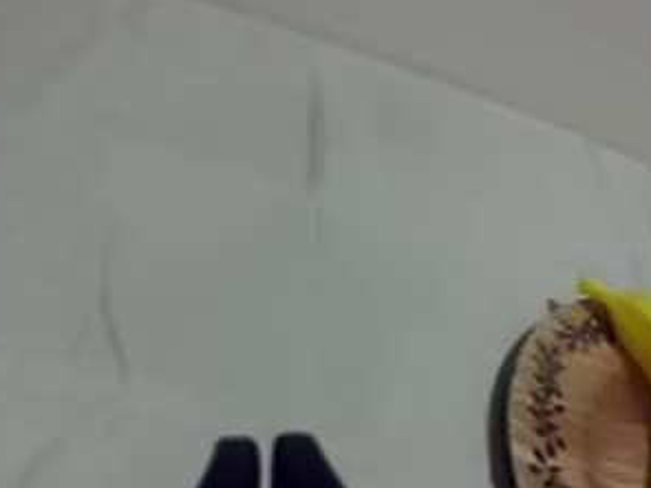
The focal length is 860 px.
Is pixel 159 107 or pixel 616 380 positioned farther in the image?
pixel 159 107

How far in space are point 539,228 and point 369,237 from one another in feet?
0.46

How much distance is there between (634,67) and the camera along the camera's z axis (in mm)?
668

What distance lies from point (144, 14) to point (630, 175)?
0.41 meters

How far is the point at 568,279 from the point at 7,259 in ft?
1.11

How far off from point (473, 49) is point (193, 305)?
14.62 inches

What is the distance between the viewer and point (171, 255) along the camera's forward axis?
0.42 m

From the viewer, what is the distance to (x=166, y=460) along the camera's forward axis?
1.083ft

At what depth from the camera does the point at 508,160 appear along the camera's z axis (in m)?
0.62

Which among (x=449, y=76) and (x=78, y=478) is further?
(x=449, y=76)

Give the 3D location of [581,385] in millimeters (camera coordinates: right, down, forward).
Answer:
(137, 73, 435)

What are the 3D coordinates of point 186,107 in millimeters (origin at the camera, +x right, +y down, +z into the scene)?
(-87, -87, 530)

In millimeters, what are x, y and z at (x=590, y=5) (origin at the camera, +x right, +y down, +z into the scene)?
(212, -191, 640)

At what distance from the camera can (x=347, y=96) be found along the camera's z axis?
1.992 feet

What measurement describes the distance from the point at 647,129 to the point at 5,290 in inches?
21.67

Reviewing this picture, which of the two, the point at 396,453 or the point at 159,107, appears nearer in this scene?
the point at 396,453

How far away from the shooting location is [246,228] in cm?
45.7

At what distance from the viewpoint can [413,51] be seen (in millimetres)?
671

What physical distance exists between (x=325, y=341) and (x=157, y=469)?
0.383ft

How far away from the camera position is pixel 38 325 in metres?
0.36

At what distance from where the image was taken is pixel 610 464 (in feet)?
1.31

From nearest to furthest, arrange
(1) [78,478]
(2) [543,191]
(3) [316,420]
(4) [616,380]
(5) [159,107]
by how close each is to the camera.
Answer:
(1) [78,478]
(3) [316,420]
(4) [616,380]
(5) [159,107]
(2) [543,191]

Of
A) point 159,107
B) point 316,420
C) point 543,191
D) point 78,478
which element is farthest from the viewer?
point 543,191
